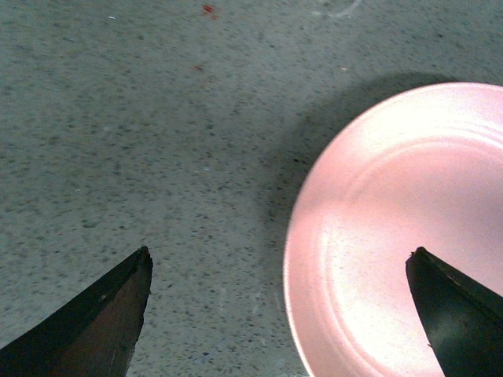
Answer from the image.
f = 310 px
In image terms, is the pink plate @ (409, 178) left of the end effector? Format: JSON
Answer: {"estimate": false}
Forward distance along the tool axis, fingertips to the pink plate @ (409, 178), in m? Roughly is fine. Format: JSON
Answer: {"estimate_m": 0.11}
